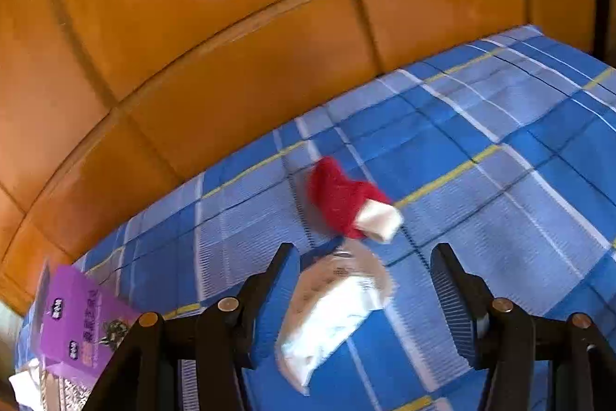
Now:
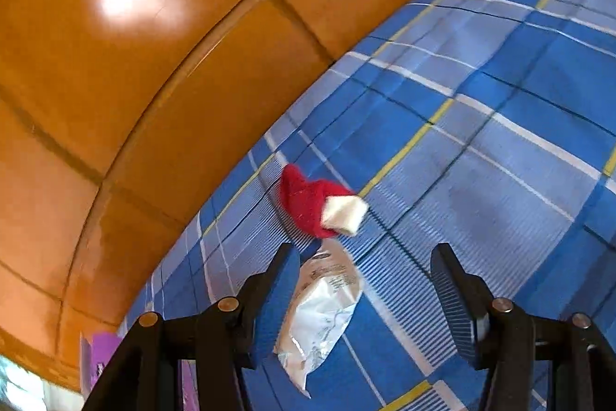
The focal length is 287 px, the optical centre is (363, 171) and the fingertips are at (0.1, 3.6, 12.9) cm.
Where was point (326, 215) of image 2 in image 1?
[361, 216]
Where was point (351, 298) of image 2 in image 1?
[375, 303]
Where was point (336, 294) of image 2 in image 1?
[362, 296]
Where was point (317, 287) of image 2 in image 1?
[342, 284]
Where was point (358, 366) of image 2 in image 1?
[358, 371]
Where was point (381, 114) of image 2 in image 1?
[427, 138]
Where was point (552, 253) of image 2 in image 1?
[562, 300]
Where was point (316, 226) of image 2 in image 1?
[349, 224]
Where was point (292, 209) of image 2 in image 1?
[323, 201]
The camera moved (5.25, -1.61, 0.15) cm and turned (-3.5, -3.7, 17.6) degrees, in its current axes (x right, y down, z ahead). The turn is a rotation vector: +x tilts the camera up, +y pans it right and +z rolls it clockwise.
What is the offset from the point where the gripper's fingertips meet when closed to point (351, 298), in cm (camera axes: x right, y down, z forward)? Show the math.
Same point in image 1: (375, 303)
Lens distortion: small
Corrected for the turn = (375, 303) rotated by (3.5, 3.7, -17.6) degrees = (429, 271)
Parallax in x = 429 - 351 = 78 px
Pixels from centre = 429 - 363 = 66 px
Depth = (focal length × move right - pixels from centre × move ahead) / parallax = (287 × 5.25 - 66 × 0.15) / 78 = (1506.75 - 9.9) / 78 = 1496.85 / 78 = 19.2 cm
Right of the camera ≈ -0.9 cm
Down from the camera ≈ 9.2 cm
From the fingertips = (right, down, depth) - fingertips = (-0.9, 9.2, 19.2) - (0.1, 3.6, 12.9) = (-1.0, 5.6, 6.3) cm
If I closed now, would that point be between the fingertips? no
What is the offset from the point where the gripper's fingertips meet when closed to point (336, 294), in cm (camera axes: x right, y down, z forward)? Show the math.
Same point in image 1: (362, 296)
Lens distortion: small
Corrected for the turn = (362, 296) rotated by (3.5, 3.7, -17.6) degrees = (415, 268)
Parallax in x = 415 - 336 = 79 px
Pixels from centre = 415 - 363 = 52 px
Depth = (focal length × move right - pixels from centre × move ahead) / parallax = (287 × 5.25 - 52 × 0.15) / 79 = (1506.75 - 7.8) / 79 = 1498.95 / 79 = 19.0 cm
Right of the camera ≈ -2.0 cm
Down from the camera ≈ 8.8 cm
From the fingertips = (right, down, depth) - fingertips = (-2.0, 8.8, 19.0) - (0.1, 3.6, 12.9) = (-2.1, 5.2, 6.1) cm
If I closed now, would that point be between the fingertips? no
